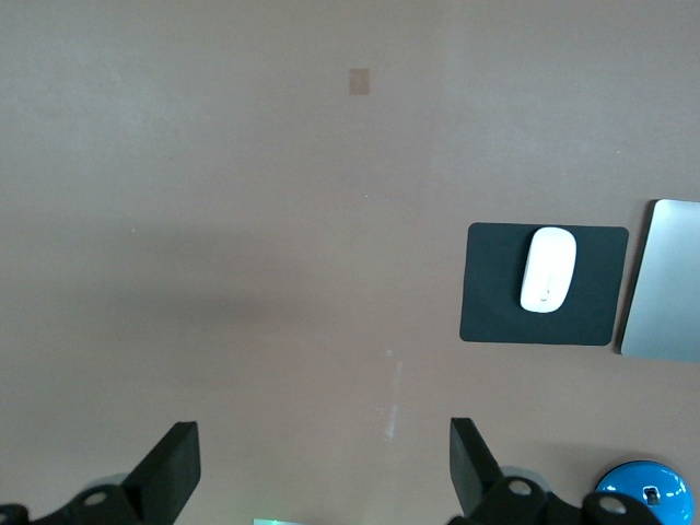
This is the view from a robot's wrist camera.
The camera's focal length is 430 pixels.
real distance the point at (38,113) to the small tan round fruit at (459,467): Not in the image
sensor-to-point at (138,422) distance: 24 inches
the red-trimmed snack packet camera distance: Not visible
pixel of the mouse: (547,269)
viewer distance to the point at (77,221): 22 inches
